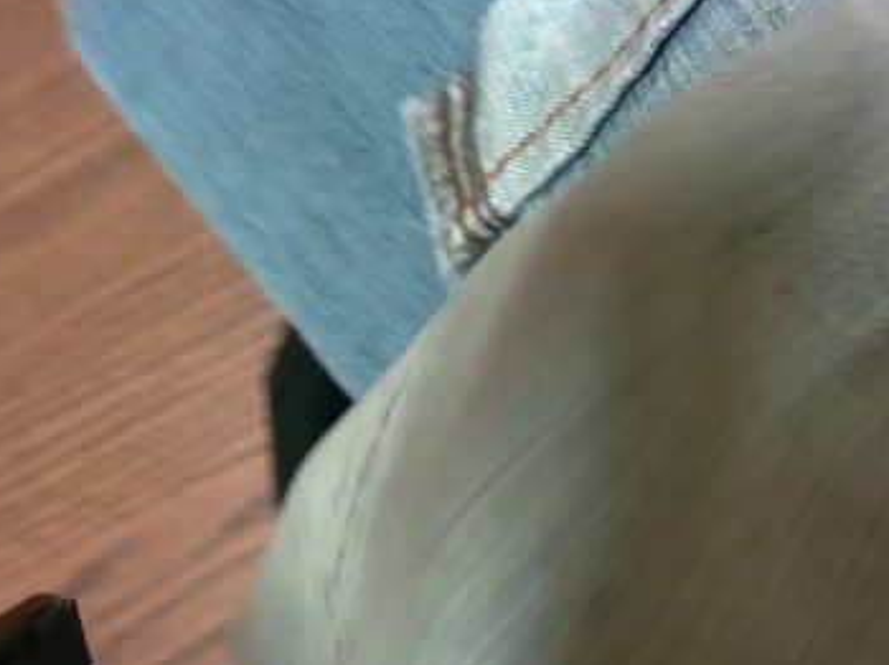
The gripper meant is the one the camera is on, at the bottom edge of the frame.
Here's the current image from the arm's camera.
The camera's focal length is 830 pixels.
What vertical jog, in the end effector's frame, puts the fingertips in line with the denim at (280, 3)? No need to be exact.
7 cm up
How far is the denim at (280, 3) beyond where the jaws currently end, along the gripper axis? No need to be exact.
about 8 cm
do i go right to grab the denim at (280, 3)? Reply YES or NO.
NO
